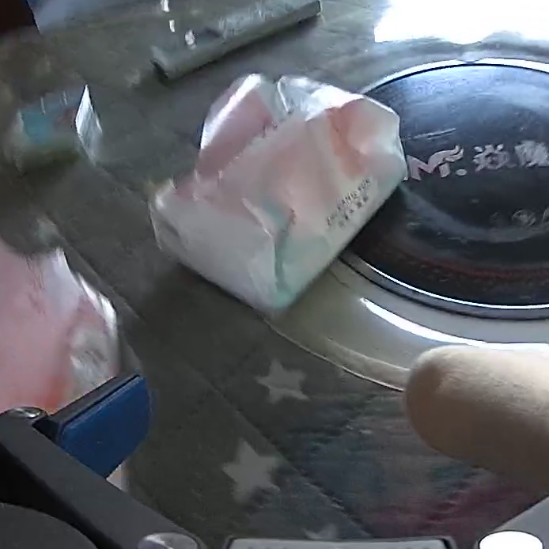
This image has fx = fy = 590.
Question: Suppose the robot wants the black round inset dead centre in its view. Should it rotate the camera left or right?
Answer: right

Question: If you walked around to the far side and faced the camera, would the black round inset be on your right or left relative to the pastel tissue pack?
Answer: left

